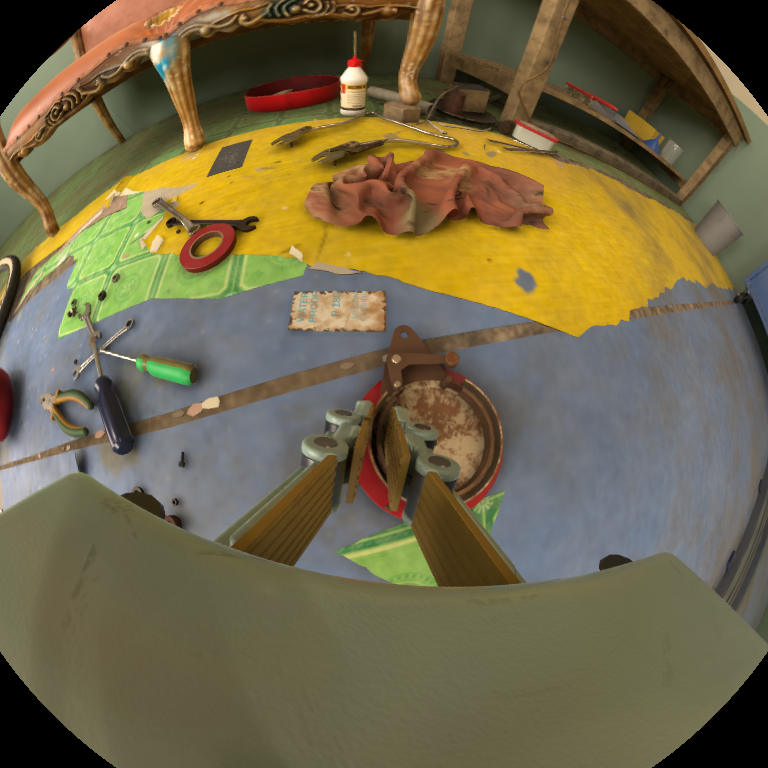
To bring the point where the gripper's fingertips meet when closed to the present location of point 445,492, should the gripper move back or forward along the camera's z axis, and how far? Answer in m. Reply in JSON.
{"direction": "back", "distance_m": 0.099}

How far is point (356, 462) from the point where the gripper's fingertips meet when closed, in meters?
0.07

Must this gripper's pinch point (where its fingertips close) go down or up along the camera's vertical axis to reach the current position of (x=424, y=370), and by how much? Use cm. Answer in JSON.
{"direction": "up", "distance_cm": 4.7}

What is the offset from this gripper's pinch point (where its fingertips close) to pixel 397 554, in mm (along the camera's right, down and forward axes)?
(15, 115, 20)

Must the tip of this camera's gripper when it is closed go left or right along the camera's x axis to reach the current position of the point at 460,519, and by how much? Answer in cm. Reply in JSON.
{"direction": "right", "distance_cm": 2.8}

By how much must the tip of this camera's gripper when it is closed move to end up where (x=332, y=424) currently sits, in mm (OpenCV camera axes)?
(-27, -11, -34)

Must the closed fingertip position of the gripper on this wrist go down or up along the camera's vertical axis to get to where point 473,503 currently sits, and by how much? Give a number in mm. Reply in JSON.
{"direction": "down", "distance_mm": 70}

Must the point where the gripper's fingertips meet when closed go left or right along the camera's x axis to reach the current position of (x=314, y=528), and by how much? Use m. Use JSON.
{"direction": "left", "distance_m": 0.023}

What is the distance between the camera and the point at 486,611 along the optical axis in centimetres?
2.3

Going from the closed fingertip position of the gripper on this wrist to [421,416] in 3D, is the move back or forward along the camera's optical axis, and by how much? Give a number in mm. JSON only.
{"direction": "forward", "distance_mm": 42}

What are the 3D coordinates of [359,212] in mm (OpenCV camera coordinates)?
(-33, -233, 334)

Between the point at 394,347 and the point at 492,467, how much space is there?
13.5cm

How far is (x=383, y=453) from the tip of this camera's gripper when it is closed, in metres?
0.03

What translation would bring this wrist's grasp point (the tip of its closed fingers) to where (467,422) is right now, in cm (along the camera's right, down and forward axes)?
(7.7, -0.1, 4.1)

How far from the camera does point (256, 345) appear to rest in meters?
0.27

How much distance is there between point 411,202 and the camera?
1.031 feet

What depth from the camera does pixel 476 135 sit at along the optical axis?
483mm

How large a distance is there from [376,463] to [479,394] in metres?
0.10

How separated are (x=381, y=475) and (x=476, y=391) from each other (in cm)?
10.5

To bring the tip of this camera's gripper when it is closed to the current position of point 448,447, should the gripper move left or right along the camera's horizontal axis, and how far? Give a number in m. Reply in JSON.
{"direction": "right", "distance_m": 0.059}
